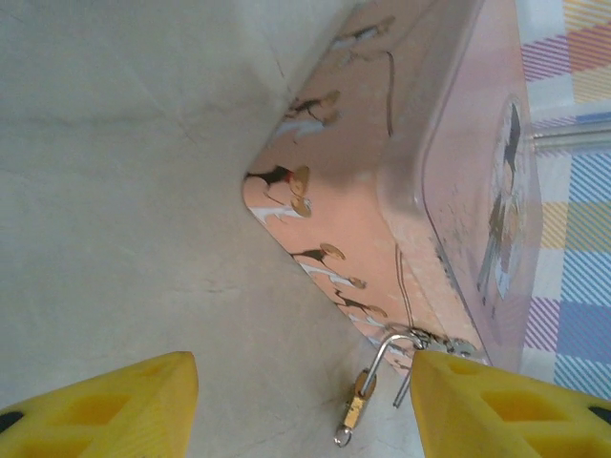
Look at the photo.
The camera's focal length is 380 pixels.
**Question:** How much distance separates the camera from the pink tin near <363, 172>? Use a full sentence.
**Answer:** Looking through the camera, the pink tin near <363, 172> is about 13.1 cm away.

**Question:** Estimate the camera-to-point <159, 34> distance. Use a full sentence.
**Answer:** Seen from the camera, point <159, 34> lies at a depth of 13.9 cm.

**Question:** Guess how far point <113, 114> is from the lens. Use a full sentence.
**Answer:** Point <113, 114> has a depth from the camera of 12.8 cm.

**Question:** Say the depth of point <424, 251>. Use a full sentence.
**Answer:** The distance from the camera to point <424, 251> is 14.0 cm.

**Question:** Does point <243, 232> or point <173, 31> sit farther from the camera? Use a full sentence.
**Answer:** Between point <243, 232> and point <173, 31>, the object deeper in the scene is point <243, 232>.

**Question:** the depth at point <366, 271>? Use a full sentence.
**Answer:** The distance between the lens and point <366, 271> is 17.6 cm.

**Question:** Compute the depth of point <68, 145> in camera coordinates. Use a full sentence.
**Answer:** Measured from the camera, point <68, 145> is 11.8 cm away.

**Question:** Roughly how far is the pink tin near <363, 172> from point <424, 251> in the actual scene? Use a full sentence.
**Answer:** Going straight from the pink tin near <363, 172> to point <424, 251> covers 3.8 cm.

